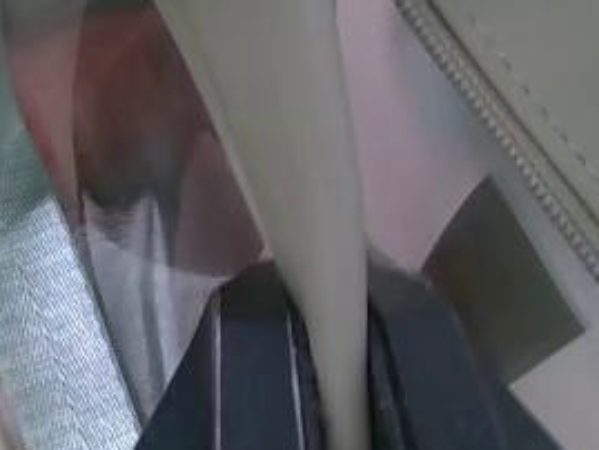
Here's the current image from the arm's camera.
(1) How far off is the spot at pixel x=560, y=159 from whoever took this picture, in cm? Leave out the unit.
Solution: 9.6
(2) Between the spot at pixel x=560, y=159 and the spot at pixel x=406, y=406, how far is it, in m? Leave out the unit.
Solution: 0.042
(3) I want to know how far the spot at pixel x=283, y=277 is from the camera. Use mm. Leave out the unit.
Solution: 75
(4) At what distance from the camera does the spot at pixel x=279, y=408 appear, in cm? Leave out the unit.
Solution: 6.4
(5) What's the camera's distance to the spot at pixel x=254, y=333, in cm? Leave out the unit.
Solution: 7.0
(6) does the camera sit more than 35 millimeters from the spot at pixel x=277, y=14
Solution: Yes.
